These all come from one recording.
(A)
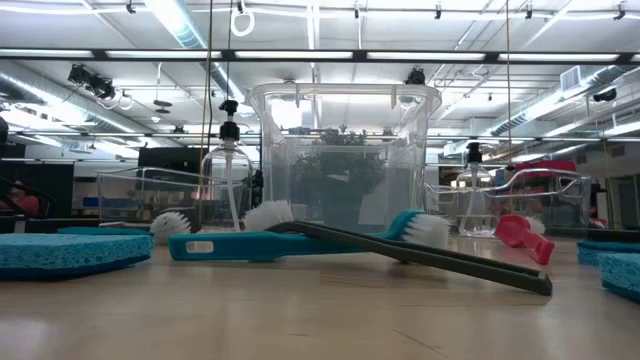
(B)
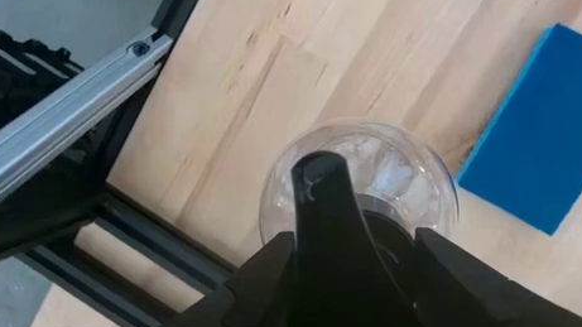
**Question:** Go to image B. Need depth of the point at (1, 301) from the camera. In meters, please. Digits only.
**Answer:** 1.141

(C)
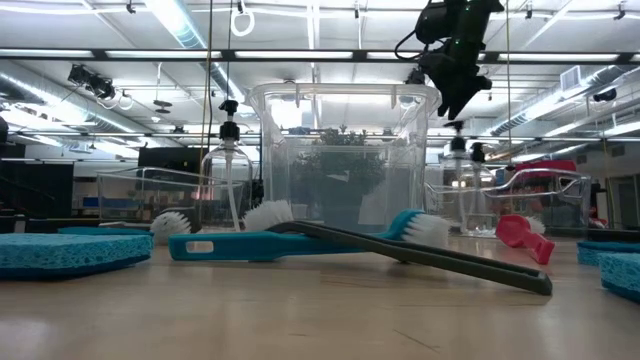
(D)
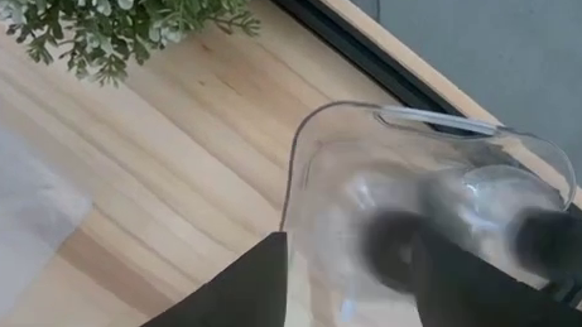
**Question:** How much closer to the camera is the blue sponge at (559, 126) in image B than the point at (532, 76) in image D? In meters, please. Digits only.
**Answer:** 0.955

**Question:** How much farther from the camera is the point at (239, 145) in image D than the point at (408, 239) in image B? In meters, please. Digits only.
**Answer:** 0.244

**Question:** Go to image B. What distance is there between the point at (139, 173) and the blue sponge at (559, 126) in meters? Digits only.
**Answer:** 0.262

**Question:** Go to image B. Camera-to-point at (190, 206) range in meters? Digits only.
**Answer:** 0.278

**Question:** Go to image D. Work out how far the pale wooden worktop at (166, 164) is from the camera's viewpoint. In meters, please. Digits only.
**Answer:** 0.344

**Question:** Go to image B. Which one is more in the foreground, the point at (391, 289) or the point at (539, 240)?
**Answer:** point at (391, 289)

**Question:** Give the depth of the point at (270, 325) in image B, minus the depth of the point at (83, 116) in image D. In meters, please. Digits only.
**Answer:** -0.282

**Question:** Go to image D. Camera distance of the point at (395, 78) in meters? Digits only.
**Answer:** 0.324

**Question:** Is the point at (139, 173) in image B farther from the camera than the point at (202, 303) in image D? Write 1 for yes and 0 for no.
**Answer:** 1

